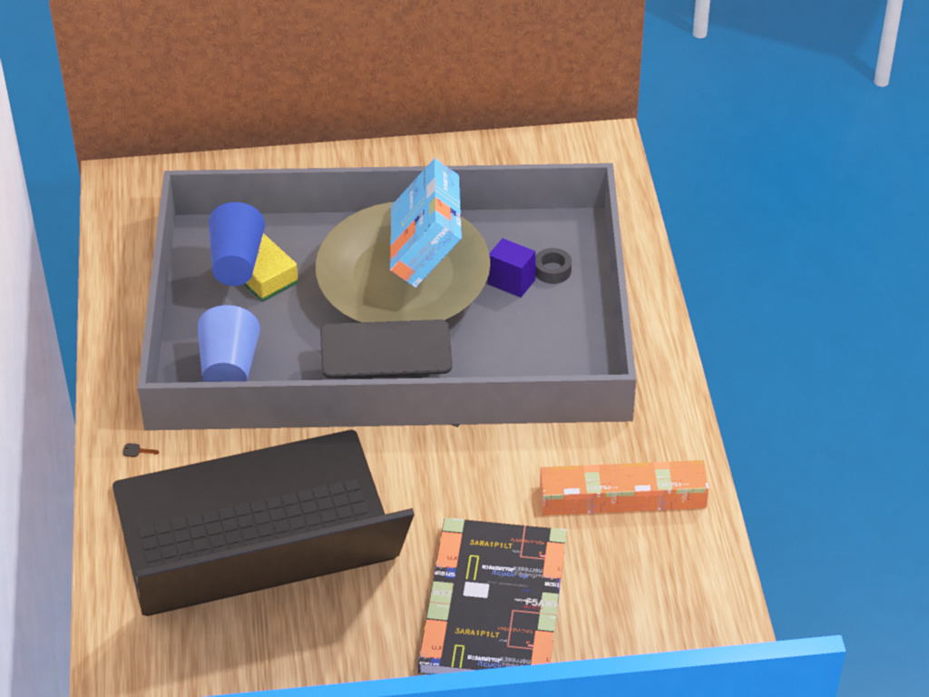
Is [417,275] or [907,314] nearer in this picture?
[417,275]

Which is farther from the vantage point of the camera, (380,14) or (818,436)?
(818,436)

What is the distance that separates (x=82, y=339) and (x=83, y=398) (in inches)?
4.10

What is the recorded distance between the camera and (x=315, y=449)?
8.307 ft

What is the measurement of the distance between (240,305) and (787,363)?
1.22 metres

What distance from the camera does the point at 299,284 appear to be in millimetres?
2747

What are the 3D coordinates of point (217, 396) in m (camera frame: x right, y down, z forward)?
(-0.298, 0.057, 2.530)

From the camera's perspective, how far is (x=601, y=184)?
2.82 m

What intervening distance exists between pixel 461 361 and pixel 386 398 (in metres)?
0.15

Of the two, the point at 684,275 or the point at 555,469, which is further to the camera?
the point at 684,275

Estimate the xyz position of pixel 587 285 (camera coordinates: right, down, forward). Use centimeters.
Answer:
(16.1, -8.2, 274.3)

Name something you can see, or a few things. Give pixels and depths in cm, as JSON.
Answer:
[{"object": "key", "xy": [136, 449], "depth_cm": 254.5}, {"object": "cup", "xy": [235, 241], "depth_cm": 265.2}]

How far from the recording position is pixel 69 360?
11.845ft

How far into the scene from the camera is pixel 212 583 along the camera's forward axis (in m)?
2.31

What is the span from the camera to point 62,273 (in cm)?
376.3

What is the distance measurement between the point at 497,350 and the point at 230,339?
340 mm

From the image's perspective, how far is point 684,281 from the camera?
374.0cm

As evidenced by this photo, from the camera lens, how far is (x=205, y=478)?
2.50 meters
